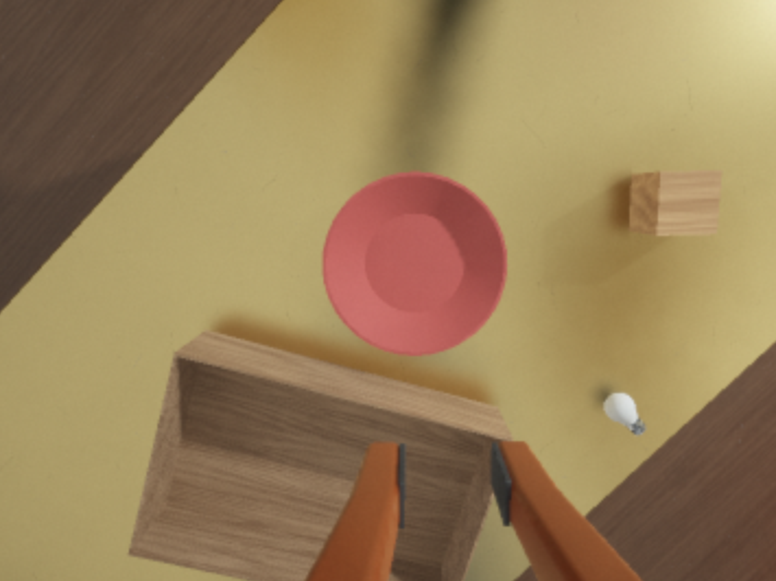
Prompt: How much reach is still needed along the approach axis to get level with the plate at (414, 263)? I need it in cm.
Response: around 31.3 centimetres

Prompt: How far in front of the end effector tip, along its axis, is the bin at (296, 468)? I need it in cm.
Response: around 31.4 centimetres

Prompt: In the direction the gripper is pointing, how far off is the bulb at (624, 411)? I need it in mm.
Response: around 297 millimetres

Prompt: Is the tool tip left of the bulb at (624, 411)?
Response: yes

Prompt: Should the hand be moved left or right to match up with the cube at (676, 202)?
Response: right

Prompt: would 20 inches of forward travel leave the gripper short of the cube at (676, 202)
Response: no

